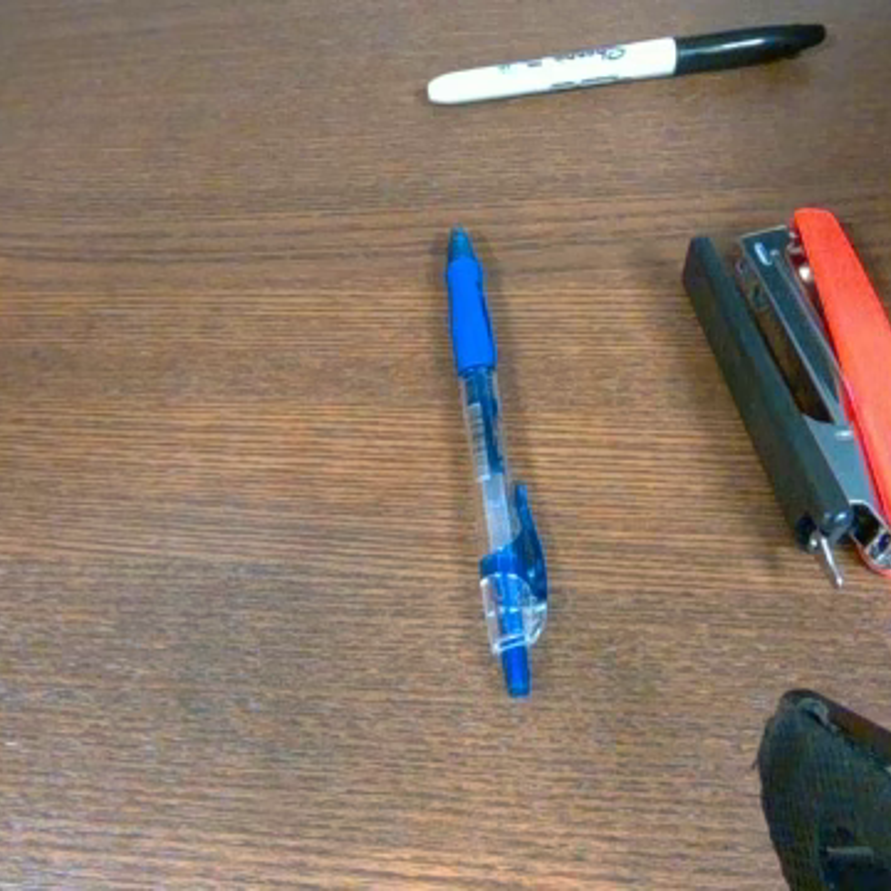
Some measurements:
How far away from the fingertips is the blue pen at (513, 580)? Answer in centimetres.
10.3
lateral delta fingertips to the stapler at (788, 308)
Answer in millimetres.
right: 107
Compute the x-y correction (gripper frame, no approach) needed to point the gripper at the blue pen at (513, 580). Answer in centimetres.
right: 3.2, down: 4.1
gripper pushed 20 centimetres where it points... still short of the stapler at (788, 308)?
no
